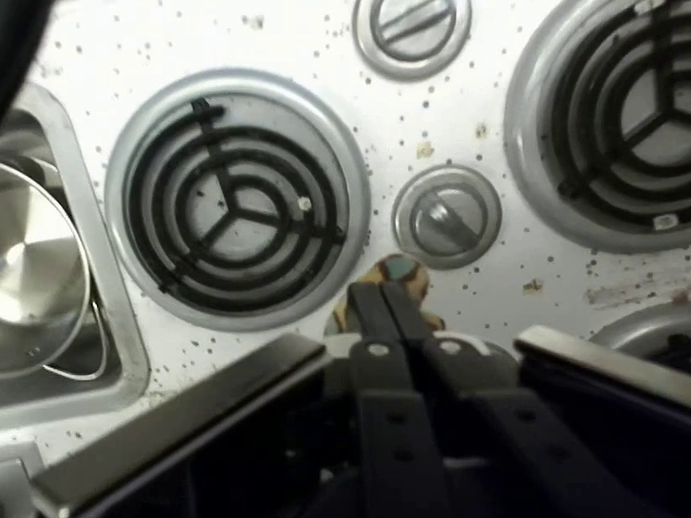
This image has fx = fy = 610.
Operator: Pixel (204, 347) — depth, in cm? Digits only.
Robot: 33.5
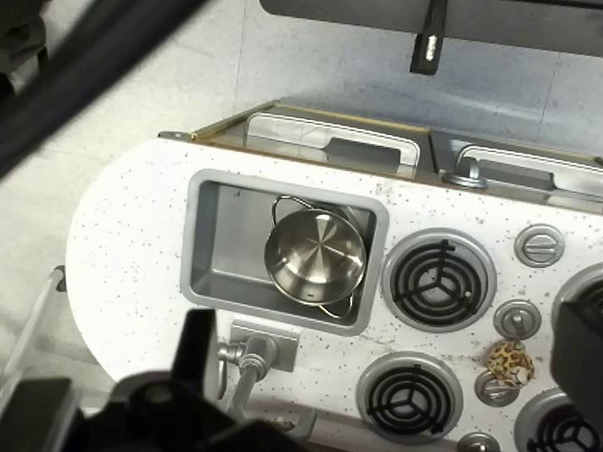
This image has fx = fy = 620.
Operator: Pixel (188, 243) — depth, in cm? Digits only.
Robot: 82.1
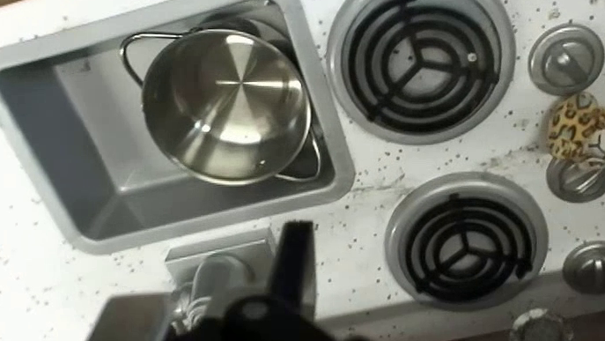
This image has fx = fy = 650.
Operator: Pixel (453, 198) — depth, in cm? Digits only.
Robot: 49.9
